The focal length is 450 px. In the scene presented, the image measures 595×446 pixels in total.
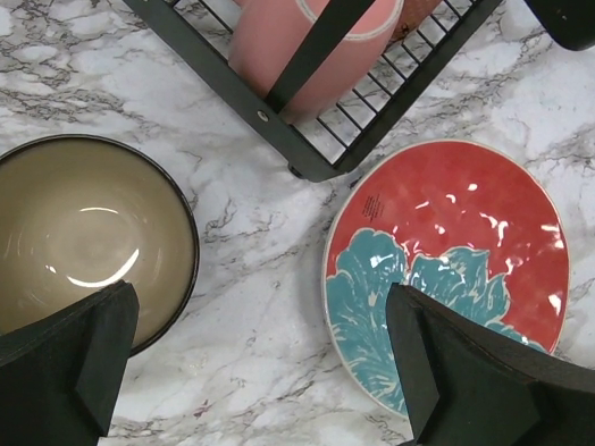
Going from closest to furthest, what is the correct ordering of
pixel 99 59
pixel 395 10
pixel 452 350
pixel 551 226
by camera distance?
pixel 452 350
pixel 395 10
pixel 99 59
pixel 551 226

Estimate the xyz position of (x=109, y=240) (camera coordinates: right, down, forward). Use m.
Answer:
(-0.121, 0.011, 0.281)

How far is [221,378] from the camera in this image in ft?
1.025

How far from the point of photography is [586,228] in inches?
16.16

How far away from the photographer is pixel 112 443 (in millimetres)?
290

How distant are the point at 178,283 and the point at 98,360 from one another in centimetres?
13.3

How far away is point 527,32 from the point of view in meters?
0.398

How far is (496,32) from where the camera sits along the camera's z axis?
0.388m

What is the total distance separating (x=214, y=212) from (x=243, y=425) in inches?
6.11

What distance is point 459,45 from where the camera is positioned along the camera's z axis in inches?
12.38

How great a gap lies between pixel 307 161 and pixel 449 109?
0.156 m

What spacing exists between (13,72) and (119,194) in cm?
11.2

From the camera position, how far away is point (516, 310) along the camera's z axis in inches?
14.51

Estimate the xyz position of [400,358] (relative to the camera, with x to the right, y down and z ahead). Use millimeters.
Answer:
(33, 43, 141)

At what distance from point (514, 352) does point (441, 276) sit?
0.901 ft

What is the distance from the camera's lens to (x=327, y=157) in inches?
13.39

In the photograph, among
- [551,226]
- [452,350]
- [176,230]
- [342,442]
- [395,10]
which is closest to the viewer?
[452,350]

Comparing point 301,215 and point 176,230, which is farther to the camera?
point 301,215

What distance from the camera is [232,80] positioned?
0.847 ft

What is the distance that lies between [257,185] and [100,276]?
12.3 centimetres

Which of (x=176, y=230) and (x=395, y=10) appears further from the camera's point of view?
(x=176, y=230)

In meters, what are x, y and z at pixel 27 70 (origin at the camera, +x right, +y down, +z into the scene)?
(-0.175, -0.099, 0.283)

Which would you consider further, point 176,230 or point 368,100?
point 368,100
